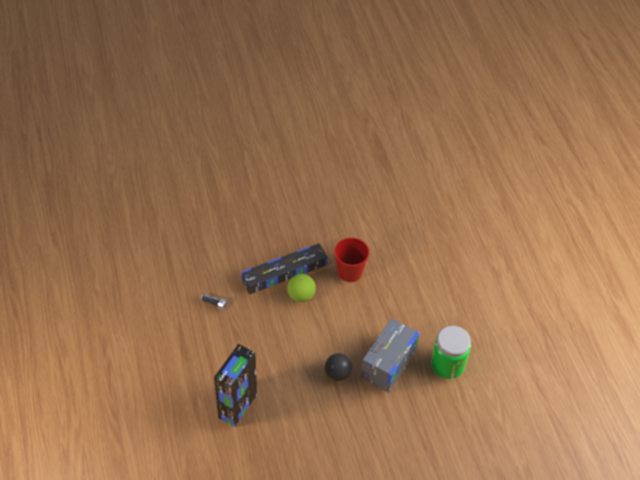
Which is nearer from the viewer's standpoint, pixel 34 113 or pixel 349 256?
pixel 349 256

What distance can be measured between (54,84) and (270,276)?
82.1 cm

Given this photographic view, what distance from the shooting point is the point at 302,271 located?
7.669 ft

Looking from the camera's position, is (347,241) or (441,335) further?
(347,241)

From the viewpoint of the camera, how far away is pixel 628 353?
225.1 centimetres

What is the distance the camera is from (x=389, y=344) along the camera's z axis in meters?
2.16

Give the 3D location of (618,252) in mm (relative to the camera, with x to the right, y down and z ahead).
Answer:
(676, 28, 2409)

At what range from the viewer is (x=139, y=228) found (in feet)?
7.92

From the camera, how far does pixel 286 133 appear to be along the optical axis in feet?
8.52

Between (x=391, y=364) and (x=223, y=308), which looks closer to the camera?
(x=391, y=364)

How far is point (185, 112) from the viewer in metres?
2.63

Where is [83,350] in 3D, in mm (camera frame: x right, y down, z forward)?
(-493, 230, 2219)

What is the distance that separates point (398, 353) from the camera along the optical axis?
2.15 m

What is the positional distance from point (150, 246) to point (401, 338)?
0.61 meters

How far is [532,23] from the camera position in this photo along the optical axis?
9.384 ft

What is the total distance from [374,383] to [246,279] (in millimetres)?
360

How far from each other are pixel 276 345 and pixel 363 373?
0.647 ft
